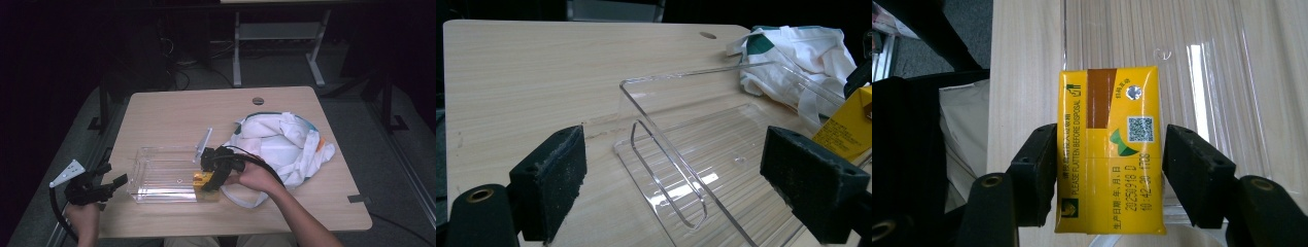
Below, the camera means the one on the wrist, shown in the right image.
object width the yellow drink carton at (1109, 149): 3.4 centimetres
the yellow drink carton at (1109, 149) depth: 8.3 centimetres
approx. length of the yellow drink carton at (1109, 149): 6.1 centimetres
